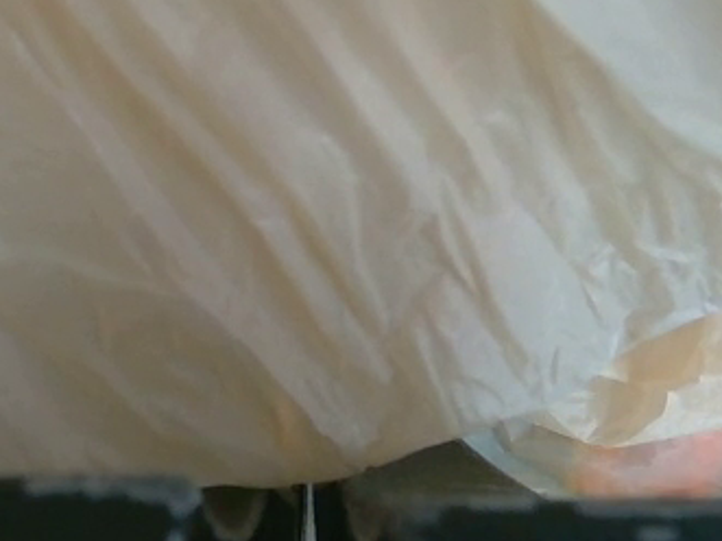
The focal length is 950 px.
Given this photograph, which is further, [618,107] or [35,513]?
[618,107]

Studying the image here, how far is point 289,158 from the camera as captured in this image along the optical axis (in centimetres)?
10.3

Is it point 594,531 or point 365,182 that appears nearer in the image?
point 594,531

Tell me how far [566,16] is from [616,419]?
0.064m

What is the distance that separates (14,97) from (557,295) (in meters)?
0.066

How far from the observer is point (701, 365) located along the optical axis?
0.139 metres

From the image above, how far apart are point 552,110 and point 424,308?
26 mm

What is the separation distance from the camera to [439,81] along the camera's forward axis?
4.07 inches

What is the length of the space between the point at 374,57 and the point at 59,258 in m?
0.042

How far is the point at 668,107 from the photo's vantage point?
0.349 feet

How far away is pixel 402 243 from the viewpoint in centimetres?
10.6

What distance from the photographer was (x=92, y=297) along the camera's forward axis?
4.23 inches

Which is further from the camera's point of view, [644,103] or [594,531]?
[644,103]

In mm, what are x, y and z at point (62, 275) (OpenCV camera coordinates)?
(-34, 1, 107)

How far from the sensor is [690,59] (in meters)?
0.106

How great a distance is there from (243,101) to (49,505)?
0.241ft

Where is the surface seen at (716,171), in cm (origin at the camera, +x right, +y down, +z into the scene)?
(4.1, -1.2, 11.0)

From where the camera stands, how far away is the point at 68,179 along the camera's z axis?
0.343 ft

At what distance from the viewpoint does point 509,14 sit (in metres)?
0.102

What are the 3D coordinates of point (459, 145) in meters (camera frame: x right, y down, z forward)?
(0.011, -0.014, 0.105)
